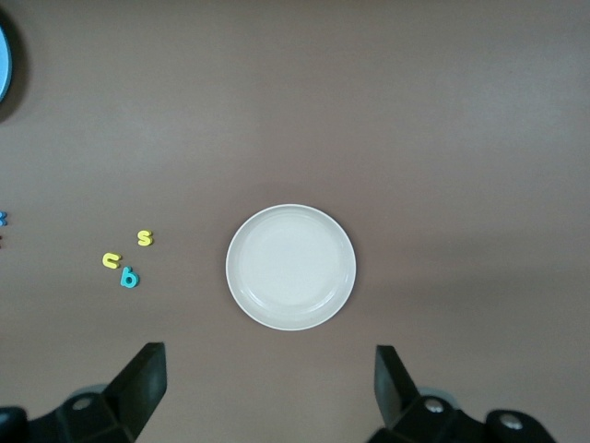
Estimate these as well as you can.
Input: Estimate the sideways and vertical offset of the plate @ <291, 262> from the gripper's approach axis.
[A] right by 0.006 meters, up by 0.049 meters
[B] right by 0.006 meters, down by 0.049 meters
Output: B
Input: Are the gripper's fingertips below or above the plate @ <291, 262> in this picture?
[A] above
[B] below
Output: B
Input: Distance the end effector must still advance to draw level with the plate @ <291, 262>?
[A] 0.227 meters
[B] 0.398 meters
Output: B
